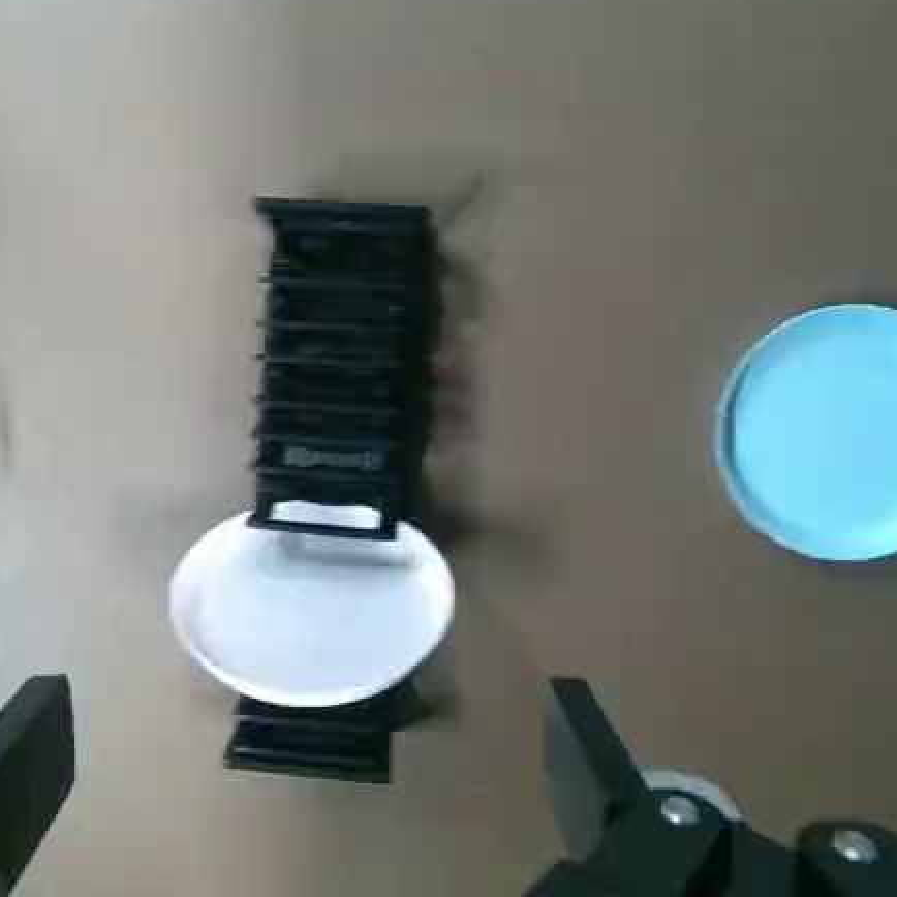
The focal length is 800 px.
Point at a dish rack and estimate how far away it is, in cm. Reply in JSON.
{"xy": [342, 321], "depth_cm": 57.6}
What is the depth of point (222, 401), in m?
0.624
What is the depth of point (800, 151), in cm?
57.7
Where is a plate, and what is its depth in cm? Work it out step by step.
Location: (850, 432)
Edges: (852, 304), (852, 563)
Apparent size = 563 - 304 = 259 px
Actual size ≈ 18.8 cm
Depth = focal length * actual size / apparent size = 800 * 18.8 / 259 = 58.1 cm
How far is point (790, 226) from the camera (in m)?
0.581
